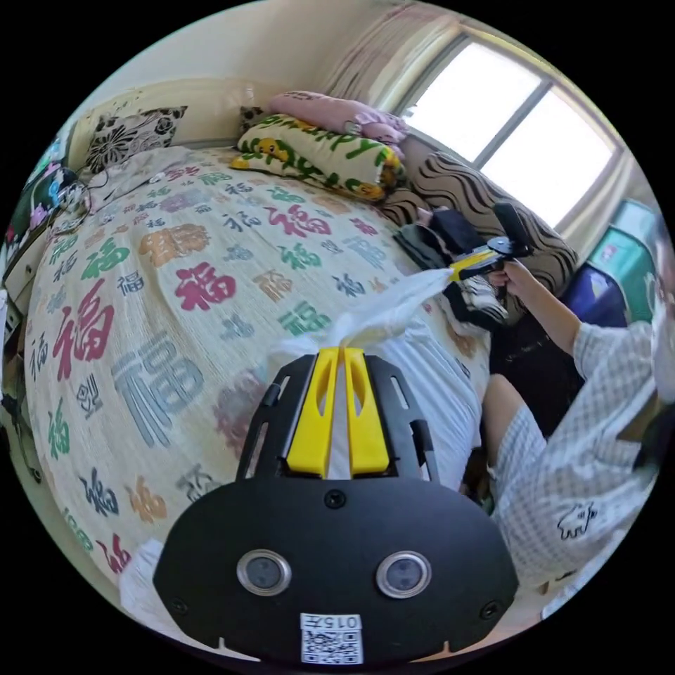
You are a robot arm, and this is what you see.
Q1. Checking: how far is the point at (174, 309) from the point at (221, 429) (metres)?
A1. The distance is about 0.256 metres.

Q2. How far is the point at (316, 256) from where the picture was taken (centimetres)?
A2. 55.4 centimetres from the camera.

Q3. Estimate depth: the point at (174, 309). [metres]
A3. The point at (174, 309) sits about 0.306 metres away.

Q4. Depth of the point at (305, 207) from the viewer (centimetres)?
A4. About 70.9 centimetres from the camera.

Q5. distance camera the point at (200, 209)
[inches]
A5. It's about 18.3 inches away.

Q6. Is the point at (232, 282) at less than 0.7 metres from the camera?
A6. yep

